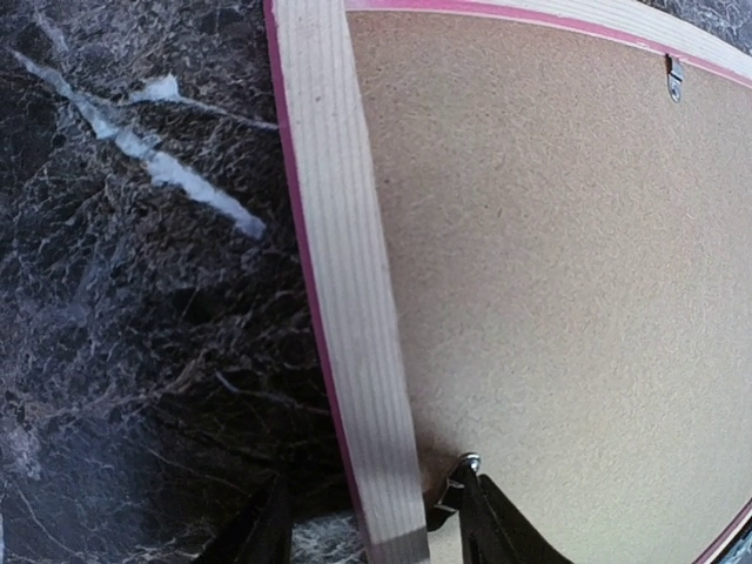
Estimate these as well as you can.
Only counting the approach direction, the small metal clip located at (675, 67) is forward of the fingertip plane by 7 centimeters.
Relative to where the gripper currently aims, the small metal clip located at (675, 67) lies 12 centimeters to the right and 12 centimeters up.
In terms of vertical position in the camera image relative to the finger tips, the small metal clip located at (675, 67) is further up.
